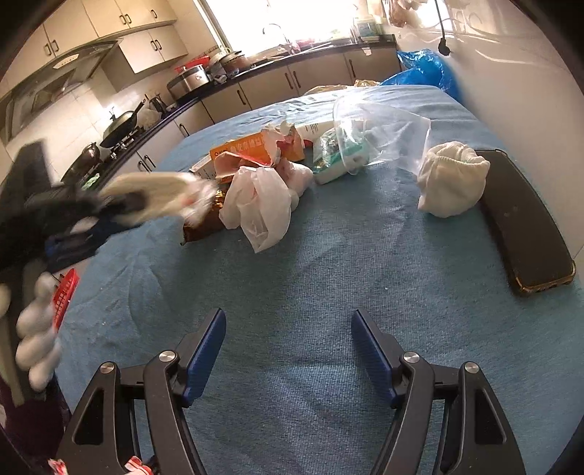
Length of the straight line joining the point at (308, 249) and the white balled cloth at (448, 179)? (in cm) Round it. Return JSON. Answer: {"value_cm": 12}
the camera and the point at (214, 82) more than 230 centimeters apart? Return JSON. Answer: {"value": false}
Range to the white plastic bag at (263, 207)? (in cm) Round it. Return JSON. Answer: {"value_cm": 15}
Can you see the pouch? Return JSON. Answer: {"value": true}
hey which is further back, the point at (183, 379) or the point at (170, 125)
Return JSON. Answer: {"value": "point at (170, 125)"}
